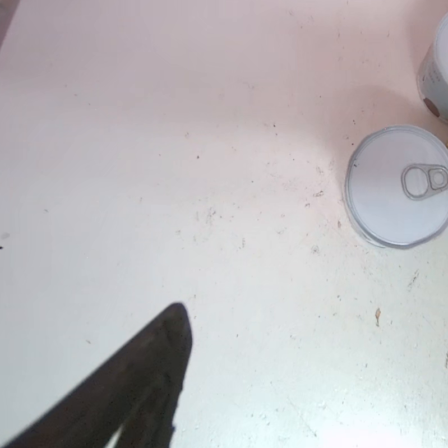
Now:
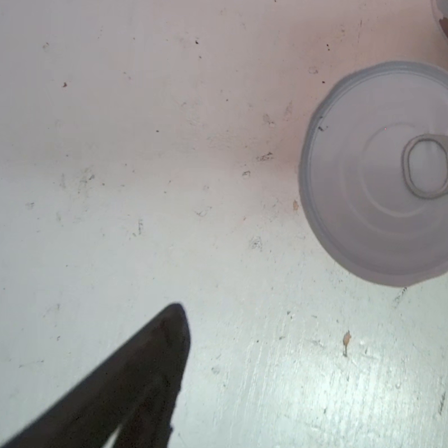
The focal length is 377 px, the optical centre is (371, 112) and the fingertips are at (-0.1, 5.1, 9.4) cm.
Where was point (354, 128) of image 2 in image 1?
[373, 163]
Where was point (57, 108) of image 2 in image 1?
[193, 171]
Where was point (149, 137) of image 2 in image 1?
[247, 186]
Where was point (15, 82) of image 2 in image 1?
[169, 157]
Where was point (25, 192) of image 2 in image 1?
[175, 223]
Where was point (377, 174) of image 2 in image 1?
[388, 188]
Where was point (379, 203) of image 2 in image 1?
[390, 204]
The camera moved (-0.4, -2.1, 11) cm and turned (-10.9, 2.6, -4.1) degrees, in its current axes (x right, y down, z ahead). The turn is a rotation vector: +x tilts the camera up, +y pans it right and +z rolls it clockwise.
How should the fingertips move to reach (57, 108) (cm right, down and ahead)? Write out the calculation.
Match in image 1: (193, 171)
Lens distortion: small
Corrected for the turn = (193, 171) rotated by (10.9, -2.6, 4.1) degrees = (172, 86)
Shift in x = 172 − 57 = 115 px
Pixels from centre = 172 − 371 = -199 px
Depth = (focal length × move right − pixels from centre × move ahead) ÷ shift = (377 × (-0.4) − (-199) × 11) ÷ 115 = (-150.8 − (-2189)) ÷ 115 = 2038.2 ÷ 115 = 17.7 cm
Right of the camera = (x − centre x) × depth ÷ focal length = (57 − 371) × 17.7 ÷ 377 = -14.7 cm
Down from the camera = (y − centre y) × depth ÷ focal length = (108 − 112) × 17.7 ÷ 377 = -0.2 cm
Offset = (right, down, depth) − fingertips = (-14.7, -0.2, 17.7) − (-0.1, 5.1, 9.4) = (-14.6, -5.3, 8.3) cm
Between the fingers? no
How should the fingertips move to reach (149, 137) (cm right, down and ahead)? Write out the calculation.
Match in image 1: (247, 186)
Lens distortion: small
Corrected for the turn = (247, 186) rotated by (10.9, -2.6, 4.1) degrees = (228, 104)
Shift in x = 228 − 149 = 79 px
Pixels from centre = 228 − 371 = -143 px
Depth = (focal length × move right − pixels from centre × move ahead) ÷ shift = (377 × (-0.4) − (-143) × 11) ÷ 79 = (-150.8 − (-1573)) ÷ 79 = 1422.2 ÷ 79 = 18.0 cm
Right of the camera = (x − centre x) × depth ÷ focal length = (149 − 371) × 18.0 ÷ 377 = -10.6 cm
Down from the camera = (y − centre y) × depth ÷ focal length = (137 − 112) × 18.0 ÷ 377 = 1.2 cm
Offset = (right, down, depth) − fingertips = (-10.6, 1.2, 18.0) − (-0.1, 5.1, 9.4) = (-10.5, -3.9, 8.6) cm
Between the fingers? no
